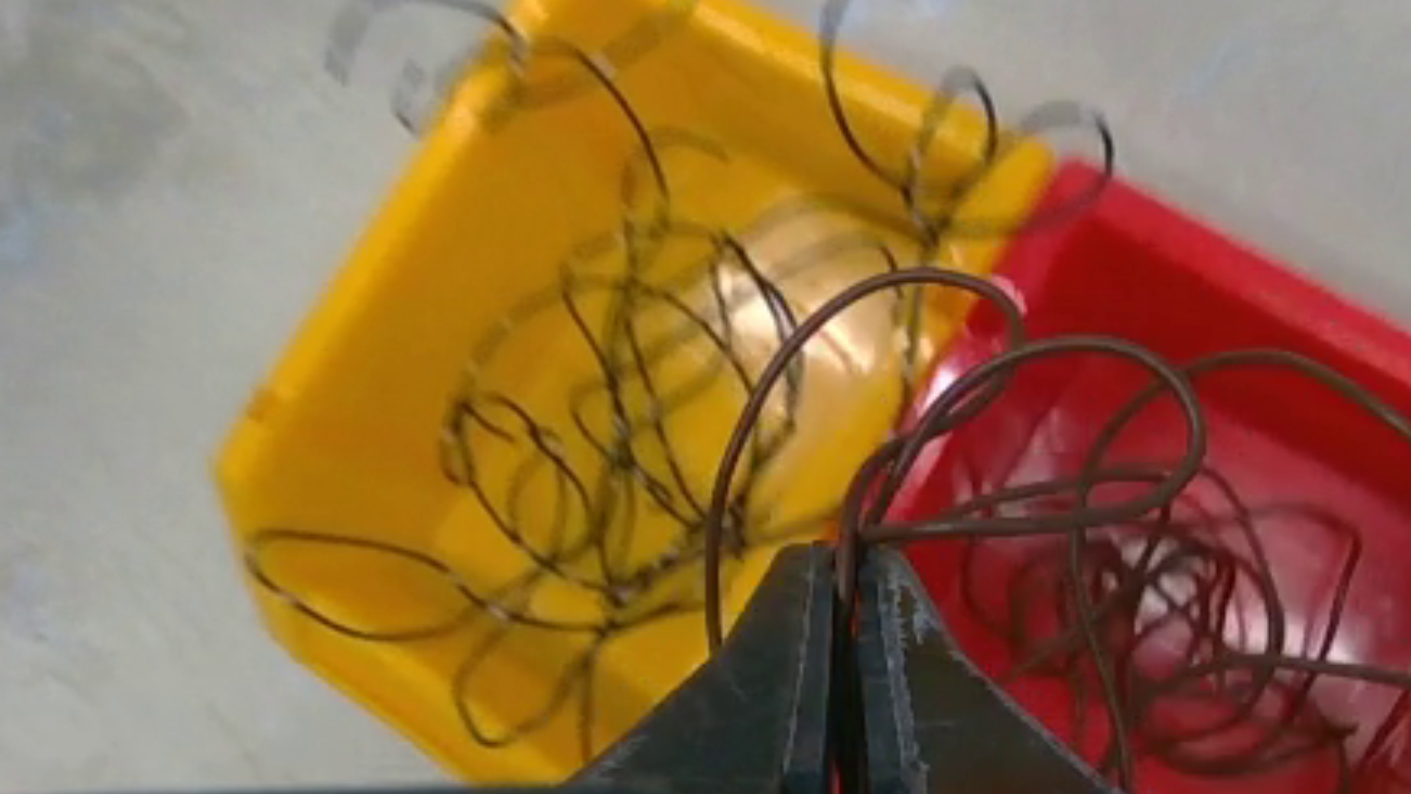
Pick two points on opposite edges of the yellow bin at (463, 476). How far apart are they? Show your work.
Physical size: about 17.7 cm
Edge pixels: (369, 706), (815, 38)
Apparent size = sqrt((815 - 369)^2 + (706 - 38)^2) = 803 px
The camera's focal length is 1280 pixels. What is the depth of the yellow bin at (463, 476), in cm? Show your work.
Depth = focal length * physical size / apparent size = 1280 * 17.7 / 803 = 28.2 cm
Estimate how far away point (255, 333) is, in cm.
36.0
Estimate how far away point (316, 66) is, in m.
0.372
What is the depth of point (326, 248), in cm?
36.0
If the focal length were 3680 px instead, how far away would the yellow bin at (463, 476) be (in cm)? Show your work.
Depth = focal length * physical size / apparent size = 3680 * 17.7 / 803 = 81.1 cm
